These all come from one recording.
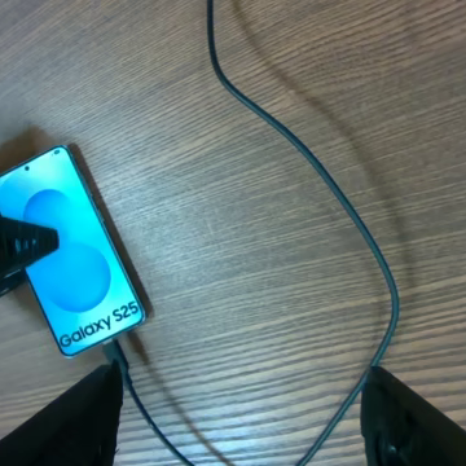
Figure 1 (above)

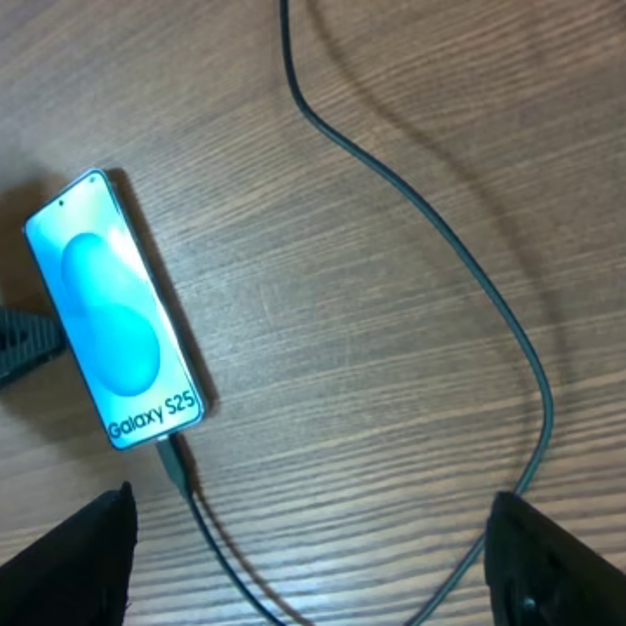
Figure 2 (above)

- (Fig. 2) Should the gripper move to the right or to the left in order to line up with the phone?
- Left.
